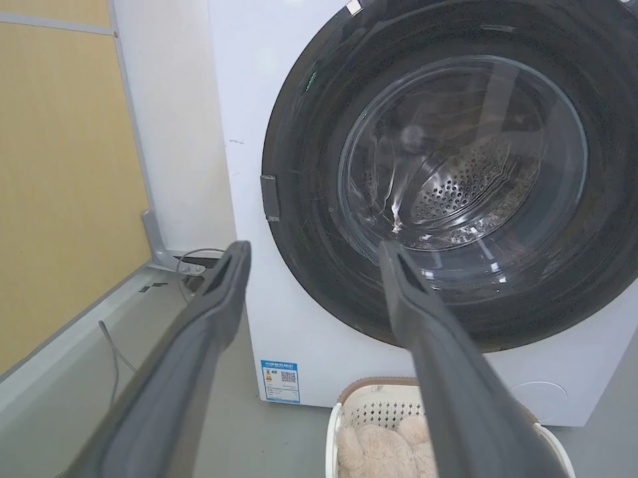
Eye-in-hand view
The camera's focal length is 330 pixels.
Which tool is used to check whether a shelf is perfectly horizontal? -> A spirit level
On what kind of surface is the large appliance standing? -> A smooth grey floor
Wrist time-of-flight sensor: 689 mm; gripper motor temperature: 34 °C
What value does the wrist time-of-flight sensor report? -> 689 mm
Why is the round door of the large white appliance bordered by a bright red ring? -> The ring around the door is not red; it is black.
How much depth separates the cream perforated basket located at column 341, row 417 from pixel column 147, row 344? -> 0.360 m
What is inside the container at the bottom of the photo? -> Something soft, fluffy and beige
